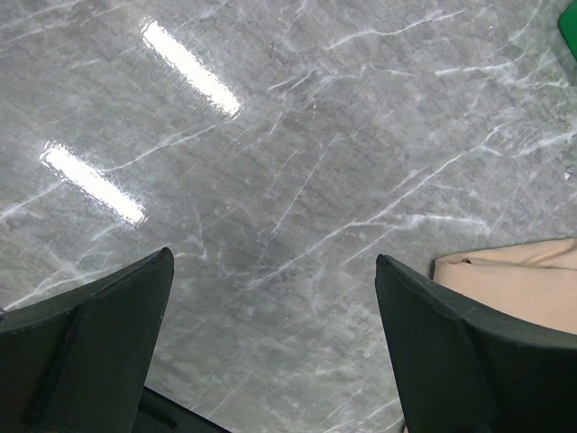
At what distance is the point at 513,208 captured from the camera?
0.36 meters

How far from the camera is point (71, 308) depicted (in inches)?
3.35

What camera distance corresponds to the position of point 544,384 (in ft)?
0.17

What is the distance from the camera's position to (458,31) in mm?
301

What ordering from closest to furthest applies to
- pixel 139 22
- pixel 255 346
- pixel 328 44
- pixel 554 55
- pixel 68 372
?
pixel 68 372, pixel 139 22, pixel 328 44, pixel 255 346, pixel 554 55

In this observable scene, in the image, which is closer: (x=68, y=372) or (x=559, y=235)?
(x=68, y=372)

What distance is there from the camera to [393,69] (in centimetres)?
29.3

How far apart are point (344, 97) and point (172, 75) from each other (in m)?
0.13

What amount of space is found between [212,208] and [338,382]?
8.35 inches

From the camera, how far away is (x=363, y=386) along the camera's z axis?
355 millimetres

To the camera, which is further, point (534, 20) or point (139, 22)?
point (534, 20)

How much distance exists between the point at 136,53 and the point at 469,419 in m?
0.27

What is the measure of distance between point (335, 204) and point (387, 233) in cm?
6.0

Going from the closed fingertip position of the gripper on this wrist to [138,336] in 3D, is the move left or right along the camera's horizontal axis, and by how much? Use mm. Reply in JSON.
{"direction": "left", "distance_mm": 43}

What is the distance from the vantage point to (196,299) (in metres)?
0.29

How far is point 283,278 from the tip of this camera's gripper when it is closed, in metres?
0.16

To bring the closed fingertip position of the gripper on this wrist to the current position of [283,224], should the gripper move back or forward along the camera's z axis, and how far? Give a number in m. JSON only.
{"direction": "forward", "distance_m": 0.146}

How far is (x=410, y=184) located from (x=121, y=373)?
281 millimetres

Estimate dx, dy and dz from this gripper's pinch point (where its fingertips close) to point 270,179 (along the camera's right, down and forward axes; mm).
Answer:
(-8, -49, 135)

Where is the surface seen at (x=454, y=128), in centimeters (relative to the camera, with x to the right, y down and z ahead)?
(15.3, -8.3, 32.1)

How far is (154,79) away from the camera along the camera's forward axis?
247 millimetres

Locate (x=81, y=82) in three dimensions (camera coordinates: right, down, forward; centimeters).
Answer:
(-13.9, -9.2, 23.5)

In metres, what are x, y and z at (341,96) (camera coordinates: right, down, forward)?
(0.044, -0.100, 0.286)

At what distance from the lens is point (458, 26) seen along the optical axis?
30.1cm

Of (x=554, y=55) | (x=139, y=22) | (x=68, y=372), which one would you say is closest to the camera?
(x=68, y=372)

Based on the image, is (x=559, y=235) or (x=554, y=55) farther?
(x=559, y=235)

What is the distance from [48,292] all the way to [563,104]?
1.613ft
